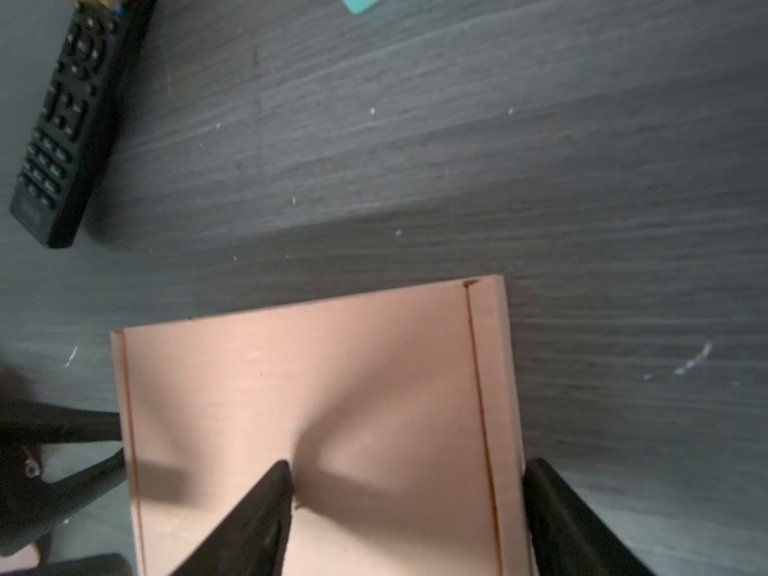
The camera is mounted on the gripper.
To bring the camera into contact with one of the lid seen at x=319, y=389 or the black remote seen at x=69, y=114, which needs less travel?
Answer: the lid
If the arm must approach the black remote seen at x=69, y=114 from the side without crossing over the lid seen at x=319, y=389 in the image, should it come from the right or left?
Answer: left
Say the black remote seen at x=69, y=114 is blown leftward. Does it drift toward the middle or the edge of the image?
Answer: the edge
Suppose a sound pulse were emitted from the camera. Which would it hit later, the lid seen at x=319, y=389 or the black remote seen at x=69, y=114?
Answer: the black remote
